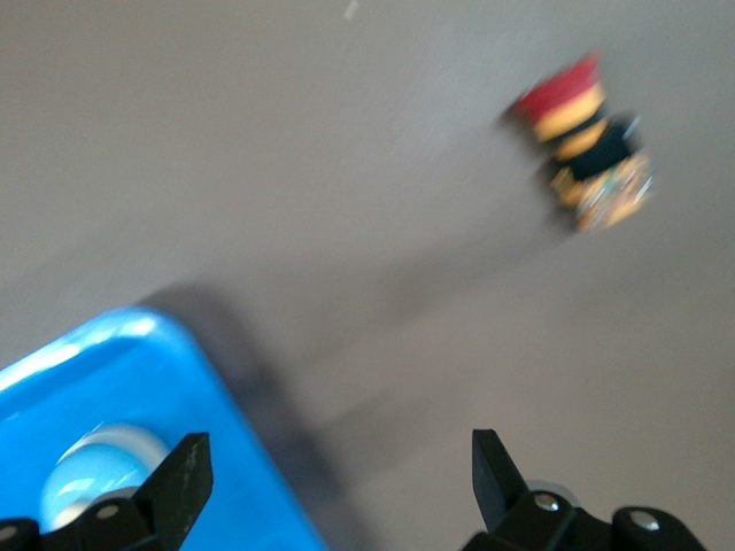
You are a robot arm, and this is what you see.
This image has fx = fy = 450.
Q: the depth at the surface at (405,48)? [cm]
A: It's roughly 23 cm from the lens.
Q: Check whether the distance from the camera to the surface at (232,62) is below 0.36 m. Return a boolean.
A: true
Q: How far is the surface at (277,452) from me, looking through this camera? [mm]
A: That's 271 mm.
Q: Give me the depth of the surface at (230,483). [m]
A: The depth is 0.27 m.
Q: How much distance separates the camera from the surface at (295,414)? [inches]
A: Maybe 11 in.
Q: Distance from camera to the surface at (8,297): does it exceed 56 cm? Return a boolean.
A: false
